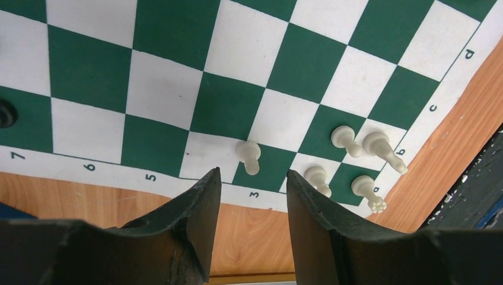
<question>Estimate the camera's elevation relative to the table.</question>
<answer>It's 14.5 cm up.</answer>
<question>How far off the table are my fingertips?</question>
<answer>The drop is 2.8 cm.</answer>
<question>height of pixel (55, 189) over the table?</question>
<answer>It's 0.0 cm up.</answer>
